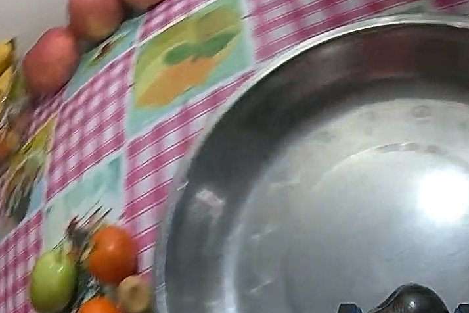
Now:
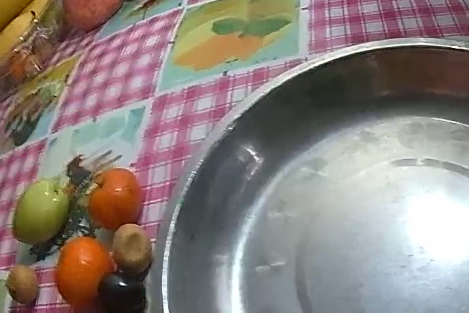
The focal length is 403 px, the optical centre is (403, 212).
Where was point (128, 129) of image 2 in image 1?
[111, 181]
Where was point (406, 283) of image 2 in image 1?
[393, 275]
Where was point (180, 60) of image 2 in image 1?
[142, 101]
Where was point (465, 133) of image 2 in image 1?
[422, 109]
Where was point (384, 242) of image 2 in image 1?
[362, 239]
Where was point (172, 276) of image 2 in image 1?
out of view
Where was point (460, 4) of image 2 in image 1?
out of view
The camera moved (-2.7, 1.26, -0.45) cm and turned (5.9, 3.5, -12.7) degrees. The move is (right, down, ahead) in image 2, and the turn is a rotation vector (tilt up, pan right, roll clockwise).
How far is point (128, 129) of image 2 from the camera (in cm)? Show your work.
Match in image 1: (111, 181)
Lens distortion: too large to triangulate
Depth by eye ≈ 24.2 cm
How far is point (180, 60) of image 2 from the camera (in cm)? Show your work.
Match in image 1: (142, 101)
Lens distortion: too large to triangulate
Depth by eye ≈ 26.9 cm
